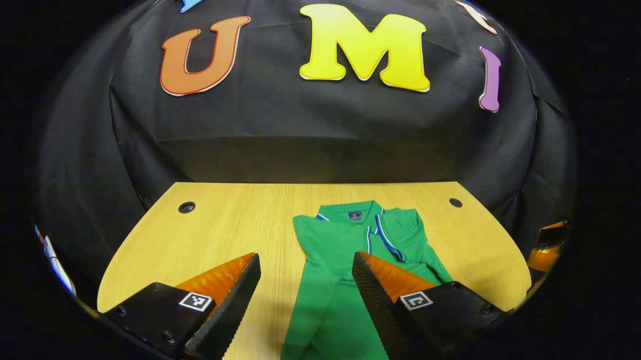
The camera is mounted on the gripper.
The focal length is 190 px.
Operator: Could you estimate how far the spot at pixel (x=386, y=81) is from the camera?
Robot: It's roughly 39.4 centimeters from the lens.
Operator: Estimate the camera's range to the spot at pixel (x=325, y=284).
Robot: 26.7 centimeters.
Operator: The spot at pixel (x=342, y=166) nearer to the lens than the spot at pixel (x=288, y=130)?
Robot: no
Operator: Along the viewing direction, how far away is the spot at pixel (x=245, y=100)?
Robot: I'd say 39.9 centimeters.
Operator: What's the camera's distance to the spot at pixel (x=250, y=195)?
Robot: Roughly 50.1 centimeters.
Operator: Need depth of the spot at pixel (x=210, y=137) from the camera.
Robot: I'd estimate 43.2 centimeters.
